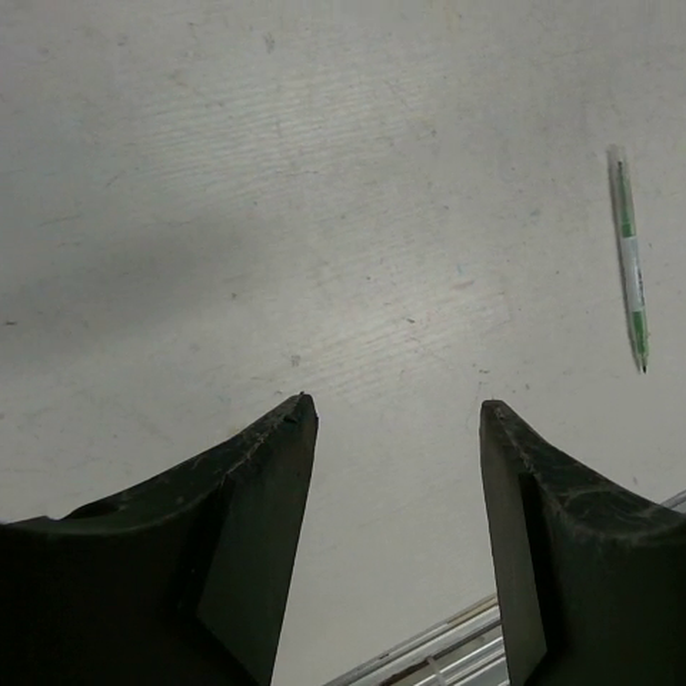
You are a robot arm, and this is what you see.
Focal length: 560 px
distance from fingertips to the green pen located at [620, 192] = 10 in.
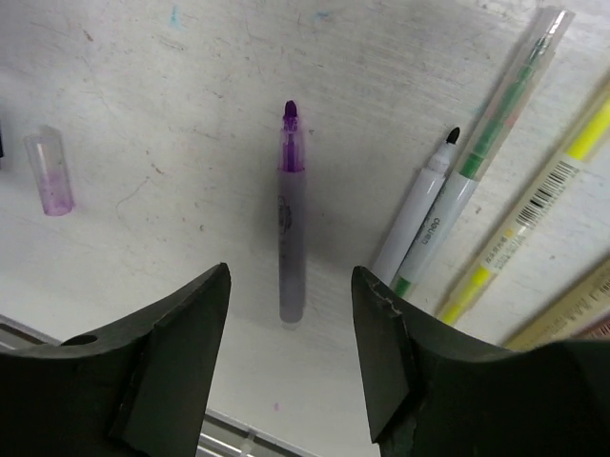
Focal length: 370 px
distance from fingertips to the pale purple pen cap located at [45, 152] = 5 in.
